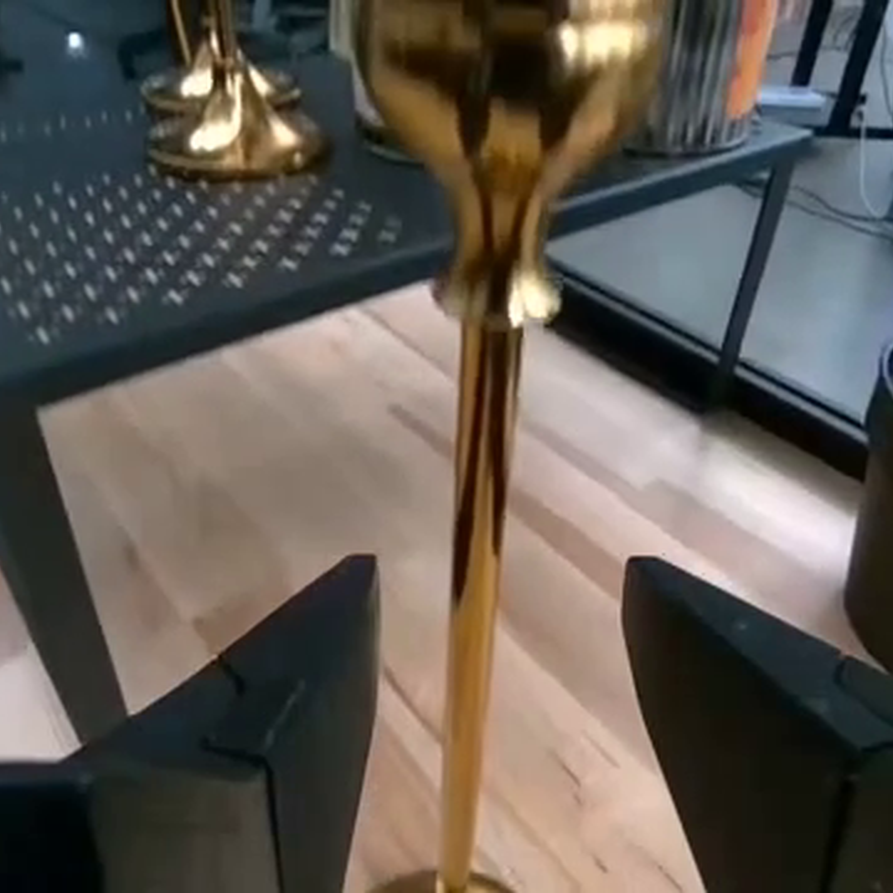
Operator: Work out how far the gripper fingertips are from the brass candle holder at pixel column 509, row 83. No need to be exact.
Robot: roughly 7 centimetres
